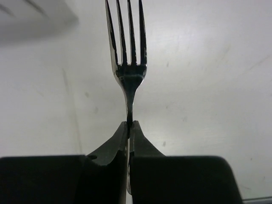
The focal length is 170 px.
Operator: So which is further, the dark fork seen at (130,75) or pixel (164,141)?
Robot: Pixel (164,141) is farther.
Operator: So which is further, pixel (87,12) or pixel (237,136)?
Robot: Pixel (237,136) is farther.
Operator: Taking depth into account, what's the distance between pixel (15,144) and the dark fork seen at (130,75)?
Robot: Around 0.229m, point to point.
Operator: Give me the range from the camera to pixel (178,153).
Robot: I'd say 0.264m.
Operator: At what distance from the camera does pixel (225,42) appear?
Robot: Roughly 0.235m from the viewpoint.
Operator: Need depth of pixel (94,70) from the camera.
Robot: That's 0.235m.
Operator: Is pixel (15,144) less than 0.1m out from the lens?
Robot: Nope
